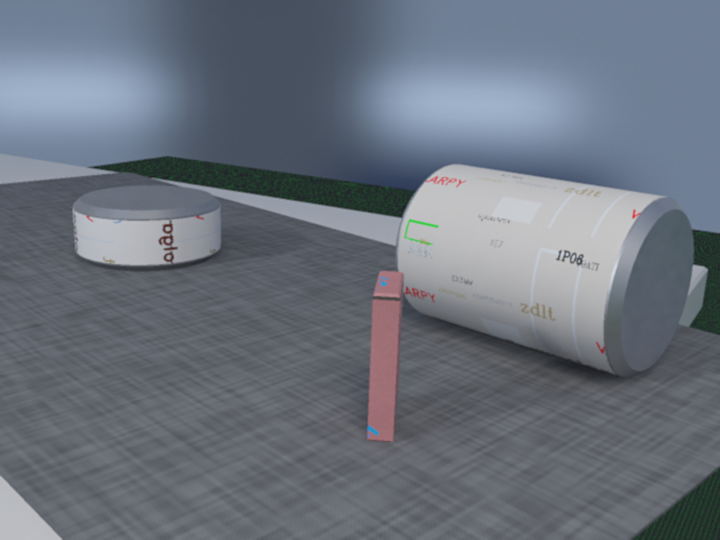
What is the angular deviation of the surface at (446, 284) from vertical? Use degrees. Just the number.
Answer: 14
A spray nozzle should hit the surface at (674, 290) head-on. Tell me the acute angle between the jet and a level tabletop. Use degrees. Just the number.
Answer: 0
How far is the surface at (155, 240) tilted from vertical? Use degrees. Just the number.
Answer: 0
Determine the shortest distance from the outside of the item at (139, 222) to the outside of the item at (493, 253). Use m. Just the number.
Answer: 0.141
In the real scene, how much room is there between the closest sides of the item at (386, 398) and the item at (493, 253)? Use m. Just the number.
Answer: 0.060
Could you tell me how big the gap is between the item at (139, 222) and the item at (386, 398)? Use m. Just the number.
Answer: 0.198
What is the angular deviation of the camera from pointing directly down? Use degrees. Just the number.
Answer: 74
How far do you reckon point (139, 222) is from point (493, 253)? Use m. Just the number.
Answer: 0.208
